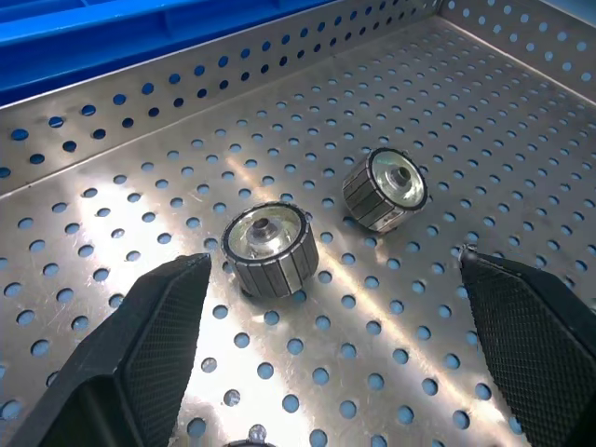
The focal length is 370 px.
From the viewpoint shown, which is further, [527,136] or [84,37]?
[527,136]

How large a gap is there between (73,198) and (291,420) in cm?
14.9

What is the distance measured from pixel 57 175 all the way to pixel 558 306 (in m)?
0.217

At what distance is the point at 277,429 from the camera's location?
0.136 m

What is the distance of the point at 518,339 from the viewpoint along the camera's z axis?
0.076 m

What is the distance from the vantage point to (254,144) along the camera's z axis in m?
0.222

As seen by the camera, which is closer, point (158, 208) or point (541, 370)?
point (541, 370)

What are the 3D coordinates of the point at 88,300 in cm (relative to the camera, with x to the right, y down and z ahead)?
(-8.6, 3.2, 15.5)

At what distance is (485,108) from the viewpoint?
273 millimetres

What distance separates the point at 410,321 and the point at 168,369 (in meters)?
0.124

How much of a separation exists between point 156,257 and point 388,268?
111 millimetres

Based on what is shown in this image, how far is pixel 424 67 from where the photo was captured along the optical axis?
0.293 m

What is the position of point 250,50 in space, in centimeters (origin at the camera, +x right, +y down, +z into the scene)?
(-2.7, -10.9, 23.2)

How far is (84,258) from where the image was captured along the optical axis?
166 mm

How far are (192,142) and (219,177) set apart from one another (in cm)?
3.2

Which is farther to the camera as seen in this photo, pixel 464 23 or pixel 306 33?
pixel 464 23

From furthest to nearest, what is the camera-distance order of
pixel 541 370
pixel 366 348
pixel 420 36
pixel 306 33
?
pixel 420 36
pixel 306 33
pixel 366 348
pixel 541 370

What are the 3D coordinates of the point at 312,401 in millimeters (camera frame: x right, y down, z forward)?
(7, 69, 143)

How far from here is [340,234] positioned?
19.2 centimetres

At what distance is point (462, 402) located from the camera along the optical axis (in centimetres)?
14.9

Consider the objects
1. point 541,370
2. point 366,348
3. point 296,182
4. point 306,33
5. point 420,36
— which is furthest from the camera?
point 420,36

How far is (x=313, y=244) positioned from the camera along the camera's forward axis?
0.157 metres

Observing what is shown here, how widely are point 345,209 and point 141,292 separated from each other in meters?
0.143
